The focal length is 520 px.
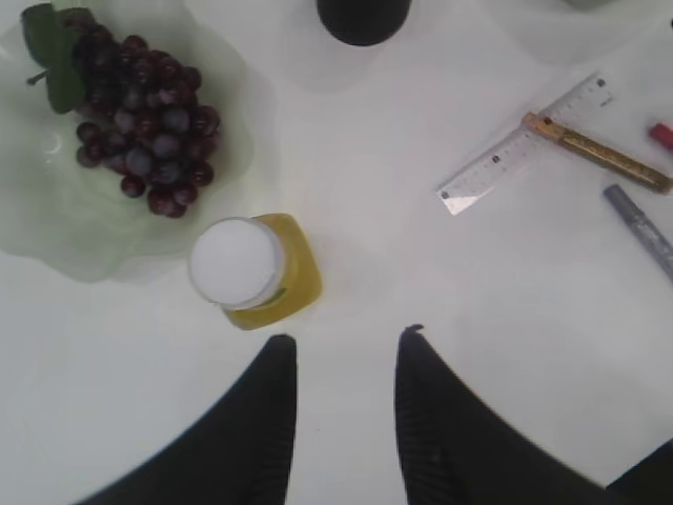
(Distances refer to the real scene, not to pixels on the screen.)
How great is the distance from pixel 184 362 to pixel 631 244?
14.71 inches

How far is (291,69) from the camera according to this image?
0.45 m

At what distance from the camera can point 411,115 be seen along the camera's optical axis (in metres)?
0.44

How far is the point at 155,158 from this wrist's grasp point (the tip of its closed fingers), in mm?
291

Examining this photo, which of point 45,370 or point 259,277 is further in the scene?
point 45,370

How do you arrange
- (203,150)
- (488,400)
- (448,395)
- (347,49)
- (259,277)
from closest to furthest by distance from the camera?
(448,395), (259,277), (203,150), (488,400), (347,49)

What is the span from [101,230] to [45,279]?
7.2 cm

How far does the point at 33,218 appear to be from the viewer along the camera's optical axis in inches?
15.72

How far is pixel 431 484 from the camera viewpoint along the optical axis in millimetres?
84

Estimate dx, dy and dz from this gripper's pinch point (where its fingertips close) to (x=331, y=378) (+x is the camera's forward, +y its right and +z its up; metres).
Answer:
(0.296, -0.006, -0.083)

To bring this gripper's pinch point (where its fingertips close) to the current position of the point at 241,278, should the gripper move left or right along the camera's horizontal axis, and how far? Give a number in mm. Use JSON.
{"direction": "left", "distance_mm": 43}

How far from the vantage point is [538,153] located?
42.8 cm

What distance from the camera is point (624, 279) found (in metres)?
0.42

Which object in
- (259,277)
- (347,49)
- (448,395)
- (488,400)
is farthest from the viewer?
(347,49)

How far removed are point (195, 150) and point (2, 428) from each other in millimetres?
283

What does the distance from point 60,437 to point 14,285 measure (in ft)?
0.43

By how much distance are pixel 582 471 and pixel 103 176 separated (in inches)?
17.65

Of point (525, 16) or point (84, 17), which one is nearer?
point (84, 17)

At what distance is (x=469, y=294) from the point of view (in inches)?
16.52

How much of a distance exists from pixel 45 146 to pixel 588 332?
18.28 inches

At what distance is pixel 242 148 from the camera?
1.265ft

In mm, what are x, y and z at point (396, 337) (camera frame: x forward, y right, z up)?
(418, 49, -82)

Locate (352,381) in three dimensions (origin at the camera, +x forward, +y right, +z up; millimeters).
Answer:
(416, 13, -117)

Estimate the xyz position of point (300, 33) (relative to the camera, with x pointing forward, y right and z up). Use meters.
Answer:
(0.448, -0.031, 0.174)

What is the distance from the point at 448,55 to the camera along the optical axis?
1.447 ft

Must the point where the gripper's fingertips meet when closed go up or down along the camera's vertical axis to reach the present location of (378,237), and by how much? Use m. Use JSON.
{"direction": "up", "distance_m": 0.030}
